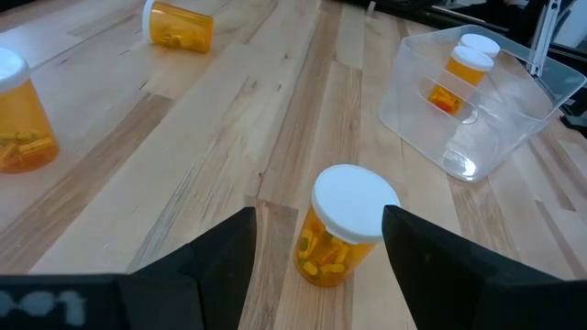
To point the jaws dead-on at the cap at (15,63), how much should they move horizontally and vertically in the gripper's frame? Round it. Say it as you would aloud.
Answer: Left seventeen centimetres; up five centimetres
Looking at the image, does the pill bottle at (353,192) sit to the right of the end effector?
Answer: Yes
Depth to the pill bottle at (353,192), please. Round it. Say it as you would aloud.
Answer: Sixteen centimetres
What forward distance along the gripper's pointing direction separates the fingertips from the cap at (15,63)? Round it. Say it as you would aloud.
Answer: Eight centimetres
